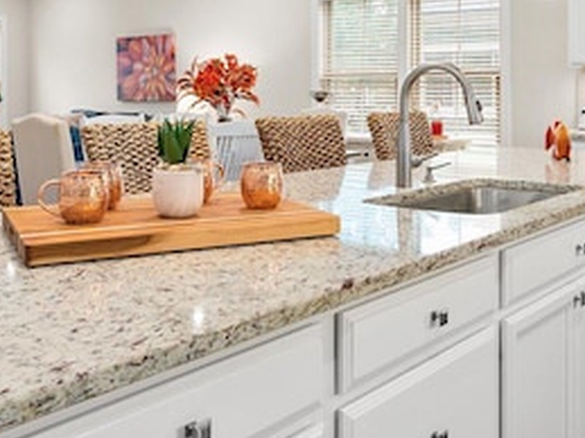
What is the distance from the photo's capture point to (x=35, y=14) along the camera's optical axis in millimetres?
9700

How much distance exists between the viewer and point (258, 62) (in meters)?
7.58

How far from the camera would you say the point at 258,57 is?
7.57 m

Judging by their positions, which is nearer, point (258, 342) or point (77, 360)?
point (77, 360)

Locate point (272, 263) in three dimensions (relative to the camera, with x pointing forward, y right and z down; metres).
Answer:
(1.36, -0.03, 0.07)

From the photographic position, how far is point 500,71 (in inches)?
235

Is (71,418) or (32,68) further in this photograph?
(32,68)

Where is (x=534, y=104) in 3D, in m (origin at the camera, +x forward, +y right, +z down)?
(5.80, 1.89, -0.89)

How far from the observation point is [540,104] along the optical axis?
5764 mm

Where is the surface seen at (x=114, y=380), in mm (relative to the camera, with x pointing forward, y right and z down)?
(877, -194, 172)

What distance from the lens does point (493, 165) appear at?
294 centimetres

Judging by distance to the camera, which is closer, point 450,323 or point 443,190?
point 450,323

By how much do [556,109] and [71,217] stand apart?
494cm

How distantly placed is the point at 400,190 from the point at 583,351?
66 centimetres

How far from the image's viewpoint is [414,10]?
6388 mm

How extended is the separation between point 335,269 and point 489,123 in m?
5.17

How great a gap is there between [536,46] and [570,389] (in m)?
4.22

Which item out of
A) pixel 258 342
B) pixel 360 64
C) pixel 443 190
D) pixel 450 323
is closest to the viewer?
pixel 258 342

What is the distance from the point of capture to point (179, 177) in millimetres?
1522

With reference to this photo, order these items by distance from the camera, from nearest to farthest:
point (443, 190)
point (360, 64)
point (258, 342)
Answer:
1. point (258, 342)
2. point (443, 190)
3. point (360, 64)

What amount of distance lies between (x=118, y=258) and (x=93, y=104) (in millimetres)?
8229

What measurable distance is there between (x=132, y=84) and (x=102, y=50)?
71cm

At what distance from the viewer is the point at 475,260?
1592mm
